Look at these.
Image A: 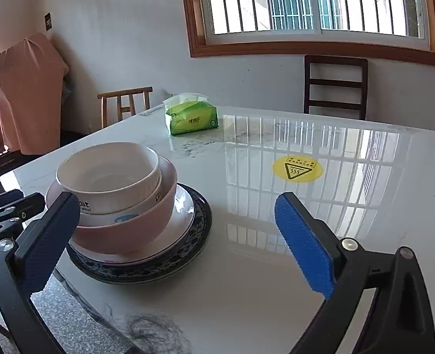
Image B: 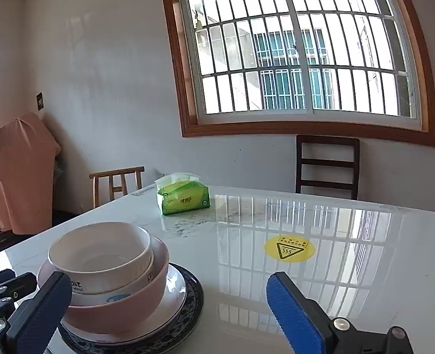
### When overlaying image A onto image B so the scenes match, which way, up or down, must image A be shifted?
Down.

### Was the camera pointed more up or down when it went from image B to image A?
Down.

